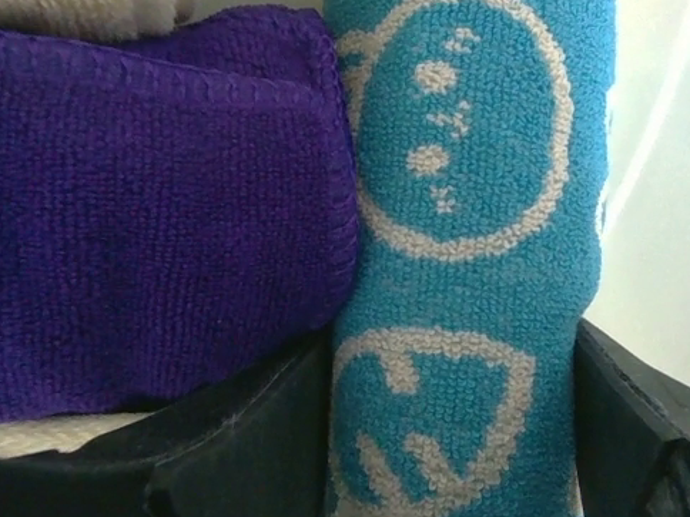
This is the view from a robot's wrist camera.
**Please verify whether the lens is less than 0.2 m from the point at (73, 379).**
Yep

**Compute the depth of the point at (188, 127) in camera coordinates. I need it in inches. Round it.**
4 in

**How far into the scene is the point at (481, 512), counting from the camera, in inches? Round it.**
4 in

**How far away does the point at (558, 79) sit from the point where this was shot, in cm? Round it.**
10 cm

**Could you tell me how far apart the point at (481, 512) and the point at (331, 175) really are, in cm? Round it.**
6 cm

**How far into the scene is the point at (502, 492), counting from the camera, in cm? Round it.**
11 cm

